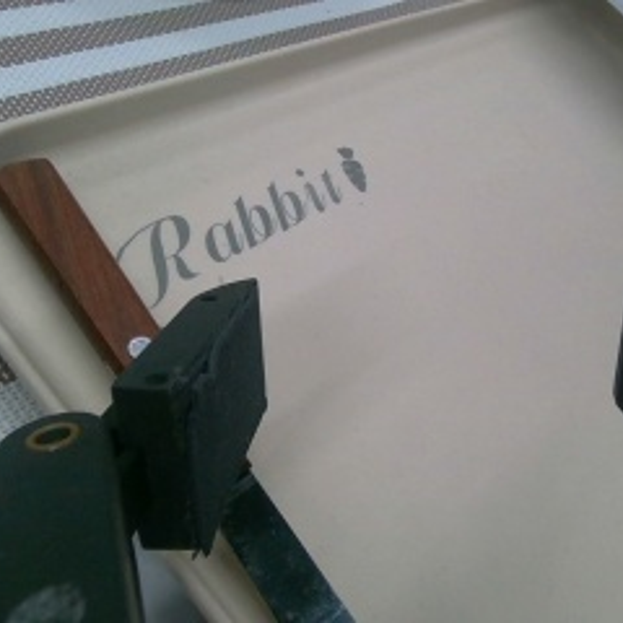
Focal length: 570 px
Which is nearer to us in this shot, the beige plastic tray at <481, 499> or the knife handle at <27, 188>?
The knife handle
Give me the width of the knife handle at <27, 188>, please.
14 mm
